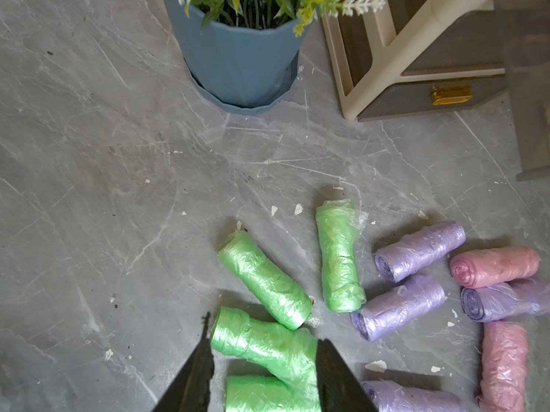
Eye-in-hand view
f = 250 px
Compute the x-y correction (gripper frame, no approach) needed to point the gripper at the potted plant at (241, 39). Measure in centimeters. The alignment correction needed for the potted plant at (241, 39) in the gripper's own frame is 1.4 centimeters to the left and 11.2 centimeters up.
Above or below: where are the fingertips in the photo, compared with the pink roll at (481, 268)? The fingertips appear below the pink roll at (481, 268) in the photo.
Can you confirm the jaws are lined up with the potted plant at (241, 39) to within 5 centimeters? no
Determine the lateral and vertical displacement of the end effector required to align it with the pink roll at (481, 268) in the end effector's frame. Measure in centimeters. The alignment correction needed for the pink roll at (481, 268) in the tool frame is 25.1 centimeters to the right and 9.1 centimeters down.
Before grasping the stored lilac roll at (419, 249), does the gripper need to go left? no
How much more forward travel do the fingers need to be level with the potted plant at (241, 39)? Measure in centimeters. About 14.2 centimeters along the axis.
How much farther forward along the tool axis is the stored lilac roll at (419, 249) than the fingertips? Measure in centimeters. 16.3 centimeters ahead.
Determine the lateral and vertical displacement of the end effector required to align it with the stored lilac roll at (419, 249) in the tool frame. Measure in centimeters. Move 17.4 centimeters to the right and 6.7 centimeters down.
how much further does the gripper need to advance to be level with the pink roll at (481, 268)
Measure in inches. That'd be 6.4 inches.
